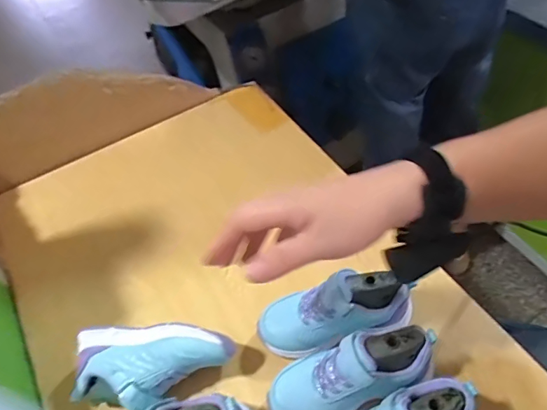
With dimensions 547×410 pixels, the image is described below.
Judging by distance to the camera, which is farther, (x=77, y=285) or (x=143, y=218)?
(x=143, y=218)

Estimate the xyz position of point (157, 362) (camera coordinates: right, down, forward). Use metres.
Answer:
(-0.117, 0.161, 0.464)

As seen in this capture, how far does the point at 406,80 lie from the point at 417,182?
0.572m

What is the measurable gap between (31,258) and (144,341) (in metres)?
0.272

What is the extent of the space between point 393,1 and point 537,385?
596 millimetres

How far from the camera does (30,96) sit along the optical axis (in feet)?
2.337

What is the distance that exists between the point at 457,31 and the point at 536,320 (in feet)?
2.928

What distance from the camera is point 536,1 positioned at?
95.1 centimetres

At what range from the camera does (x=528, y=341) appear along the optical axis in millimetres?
507

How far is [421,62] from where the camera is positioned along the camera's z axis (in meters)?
0.813

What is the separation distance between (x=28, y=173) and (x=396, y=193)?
2.213ft

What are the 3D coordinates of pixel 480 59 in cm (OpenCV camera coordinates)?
(42.6, -29.7, 91.1)

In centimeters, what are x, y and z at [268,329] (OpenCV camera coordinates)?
(-0.4, 13.8, 49.1)

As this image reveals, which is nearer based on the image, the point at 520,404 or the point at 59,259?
the point at 520,404

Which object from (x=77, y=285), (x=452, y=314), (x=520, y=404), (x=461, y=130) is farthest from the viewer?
(x=461, y=130)

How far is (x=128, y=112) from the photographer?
79.1cm

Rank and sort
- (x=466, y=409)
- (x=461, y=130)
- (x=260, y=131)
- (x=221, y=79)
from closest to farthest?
(x=466, y=409), (x=260, y=131), (x=461, y=130), (x=221, y=79)

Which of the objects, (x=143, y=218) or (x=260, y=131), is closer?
(x=143, y=218)

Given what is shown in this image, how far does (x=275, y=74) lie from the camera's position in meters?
1.255

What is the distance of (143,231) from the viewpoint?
66.3cm

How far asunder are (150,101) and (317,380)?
55.5cm

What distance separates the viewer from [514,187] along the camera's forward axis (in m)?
0.327

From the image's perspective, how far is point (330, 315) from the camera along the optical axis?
45.5cm
